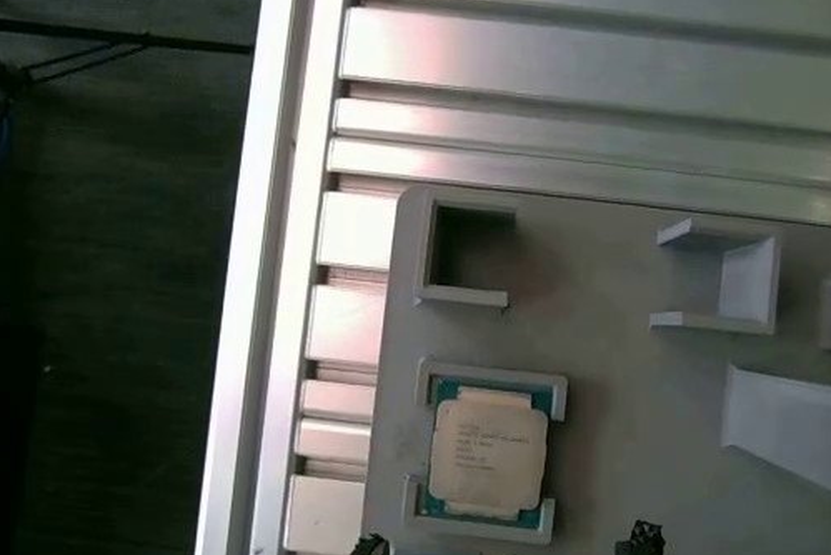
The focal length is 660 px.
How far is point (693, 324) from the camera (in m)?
0.229
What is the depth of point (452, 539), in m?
0.265
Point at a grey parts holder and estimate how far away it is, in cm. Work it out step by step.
Position in the image: (741, 284)
Edge pixels: (712, 328), (720, 218)
Size in the image = √((720 - 712)² + (328 - 218)²) = 110 px
Physical size ≈ 3.8 cm
Depth = focal length · physical size / size in the image = 660 · 3.8 / 110 = 22.8 cm
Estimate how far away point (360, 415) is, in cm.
27.5
